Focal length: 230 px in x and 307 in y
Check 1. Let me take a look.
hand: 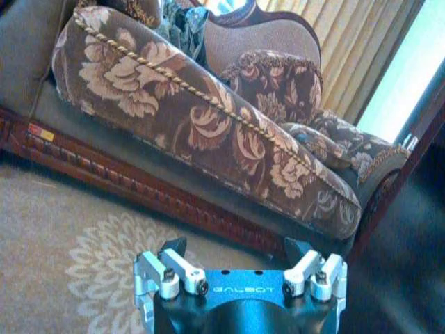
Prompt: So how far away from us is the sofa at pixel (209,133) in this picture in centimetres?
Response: 70.0 cm.

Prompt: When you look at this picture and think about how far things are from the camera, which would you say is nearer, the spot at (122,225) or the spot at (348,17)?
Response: The spot at (122,225).

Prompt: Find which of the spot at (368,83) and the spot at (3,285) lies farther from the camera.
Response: The spot at (368,83).

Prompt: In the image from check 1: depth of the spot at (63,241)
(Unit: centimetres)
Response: 60.5 cm.

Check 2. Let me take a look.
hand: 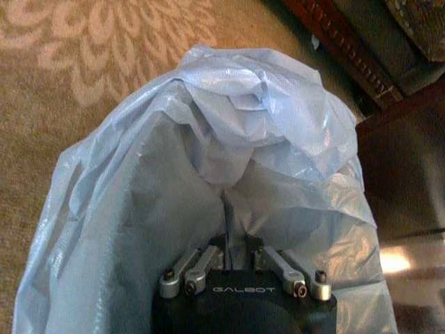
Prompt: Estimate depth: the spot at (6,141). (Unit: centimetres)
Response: 26.3 cm.

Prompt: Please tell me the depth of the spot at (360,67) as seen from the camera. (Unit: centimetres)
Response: 82.5 cm.

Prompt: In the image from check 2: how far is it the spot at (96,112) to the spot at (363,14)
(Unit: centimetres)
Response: 75.2 cm.

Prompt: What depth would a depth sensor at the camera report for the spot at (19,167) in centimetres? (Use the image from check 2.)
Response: 26.4 cm.

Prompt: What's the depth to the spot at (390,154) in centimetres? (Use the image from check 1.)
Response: 117.6 cm.

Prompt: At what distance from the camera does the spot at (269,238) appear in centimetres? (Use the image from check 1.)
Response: 104.4 cm.

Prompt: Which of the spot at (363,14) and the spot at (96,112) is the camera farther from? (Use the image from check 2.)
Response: The spot at (363,14).

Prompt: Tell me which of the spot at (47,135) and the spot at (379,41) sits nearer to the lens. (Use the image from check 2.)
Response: The spot at (47,135).

